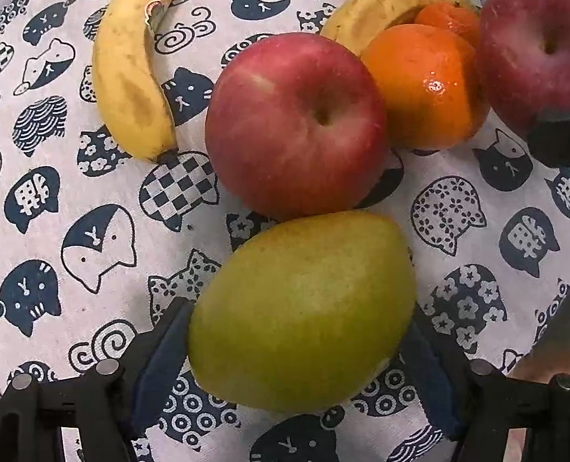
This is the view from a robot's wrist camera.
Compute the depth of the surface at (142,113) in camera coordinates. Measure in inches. It's about 5 inches away.
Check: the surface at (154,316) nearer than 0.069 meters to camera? no
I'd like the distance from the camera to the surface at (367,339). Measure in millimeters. The depth is 82 millimeters.
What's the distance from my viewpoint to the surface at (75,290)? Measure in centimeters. 13 centimeters or so.
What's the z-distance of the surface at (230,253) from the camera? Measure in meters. I'd say 0.15 meters.
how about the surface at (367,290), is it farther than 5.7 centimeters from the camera yes
